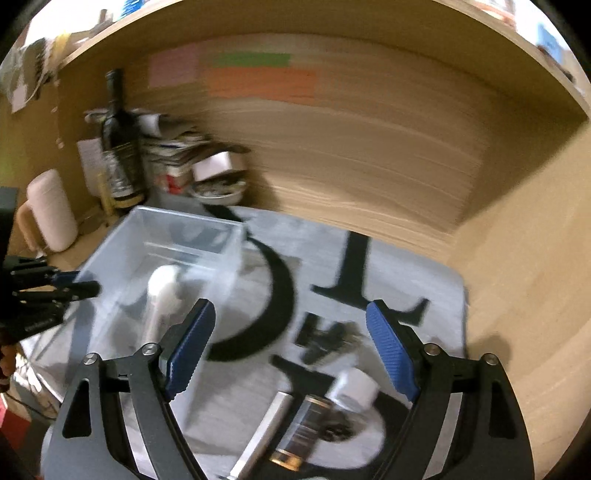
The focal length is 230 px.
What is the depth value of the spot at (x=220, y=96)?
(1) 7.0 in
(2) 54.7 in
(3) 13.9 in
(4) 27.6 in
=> (3) 13.9 in
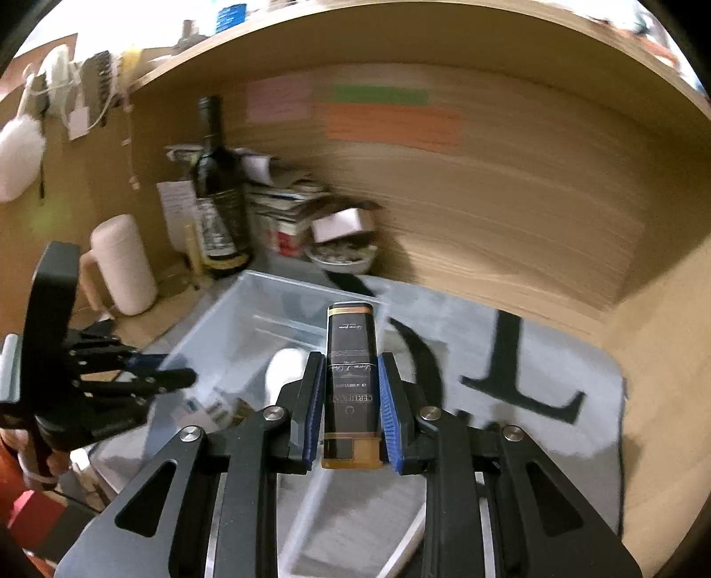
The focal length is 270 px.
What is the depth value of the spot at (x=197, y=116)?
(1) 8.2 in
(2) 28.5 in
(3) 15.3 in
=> (3) 15.3 in
